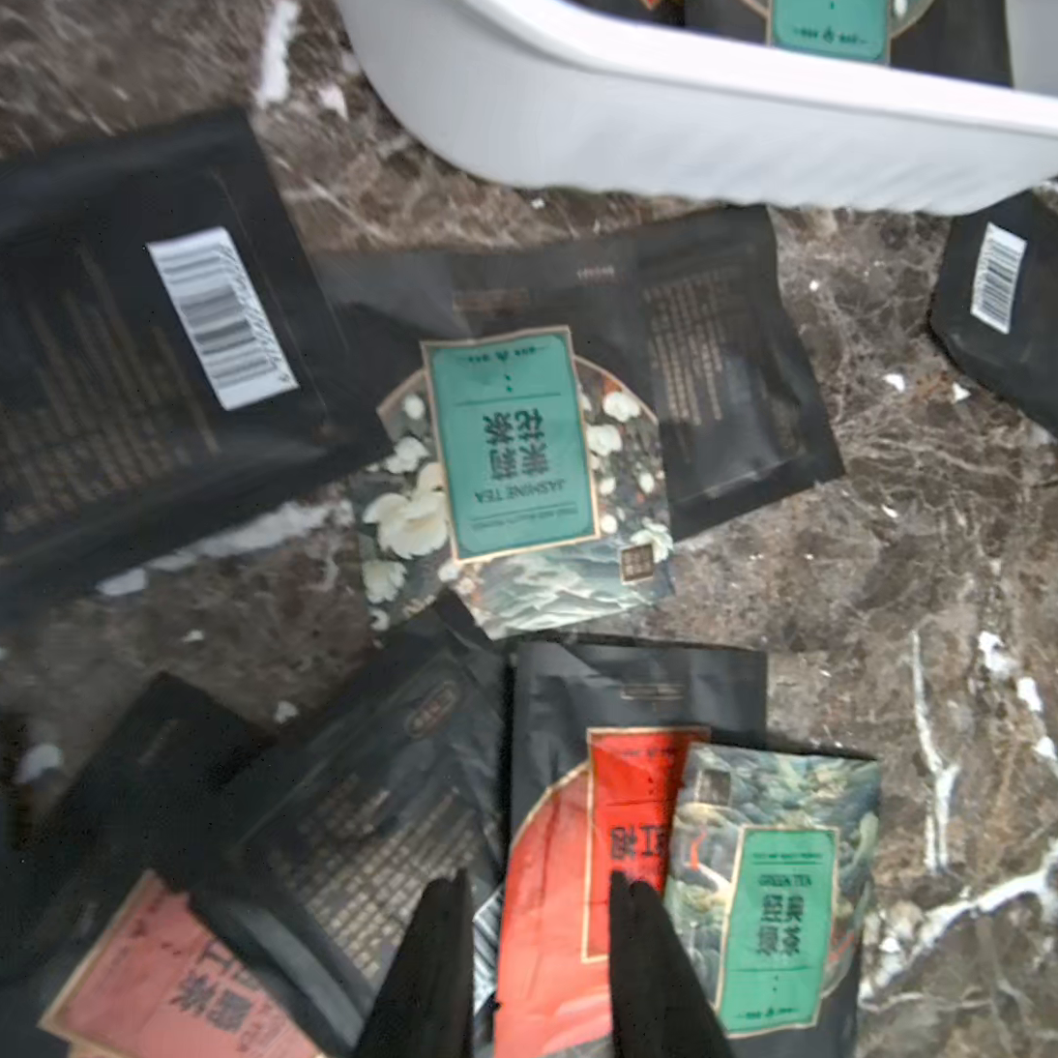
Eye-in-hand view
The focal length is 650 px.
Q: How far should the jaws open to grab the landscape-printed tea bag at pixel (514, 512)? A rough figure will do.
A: Looks like 66 mm.
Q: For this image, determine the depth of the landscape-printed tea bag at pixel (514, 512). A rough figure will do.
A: About 157 mm from the camera.
